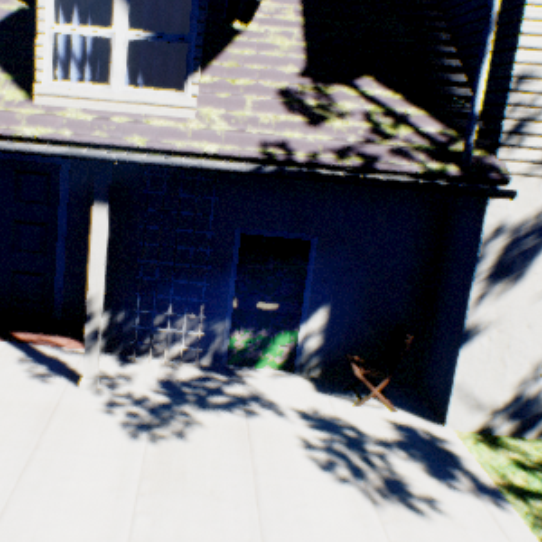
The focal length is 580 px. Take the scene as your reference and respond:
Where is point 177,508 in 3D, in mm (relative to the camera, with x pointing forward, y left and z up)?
(5994, 982, -2371)

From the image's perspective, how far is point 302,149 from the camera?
7.27 meters

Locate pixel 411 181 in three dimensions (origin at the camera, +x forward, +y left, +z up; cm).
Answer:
(718, -160, 110)

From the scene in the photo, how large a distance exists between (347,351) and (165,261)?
10.5ft

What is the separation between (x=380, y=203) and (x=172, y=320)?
3640 mm

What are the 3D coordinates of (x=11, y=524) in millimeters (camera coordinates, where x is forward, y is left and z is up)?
(5310, 2445, -2365)

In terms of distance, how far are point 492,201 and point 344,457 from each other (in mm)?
3686

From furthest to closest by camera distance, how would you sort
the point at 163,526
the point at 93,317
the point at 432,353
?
the point at 432,353
the point at 93,317
the point at 163,526

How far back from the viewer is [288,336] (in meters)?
9.44

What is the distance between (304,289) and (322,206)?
1.32m

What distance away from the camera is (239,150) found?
23.2 feet

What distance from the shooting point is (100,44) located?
23.4ft

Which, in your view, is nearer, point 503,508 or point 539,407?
point 503,508

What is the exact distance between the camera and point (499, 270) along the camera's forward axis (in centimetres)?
809

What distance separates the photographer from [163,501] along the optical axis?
605 centimetres

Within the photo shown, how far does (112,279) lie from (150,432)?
2649 mm

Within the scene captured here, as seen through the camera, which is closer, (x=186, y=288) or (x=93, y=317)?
(x=93, y=317)

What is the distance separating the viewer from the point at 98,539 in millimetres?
5376

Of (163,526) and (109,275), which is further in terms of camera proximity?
(109,275)

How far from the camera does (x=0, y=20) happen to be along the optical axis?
7.94 m

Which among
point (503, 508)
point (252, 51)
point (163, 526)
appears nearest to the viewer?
point (163, 526)

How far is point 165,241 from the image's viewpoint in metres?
8.75

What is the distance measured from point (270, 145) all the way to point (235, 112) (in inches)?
28.6
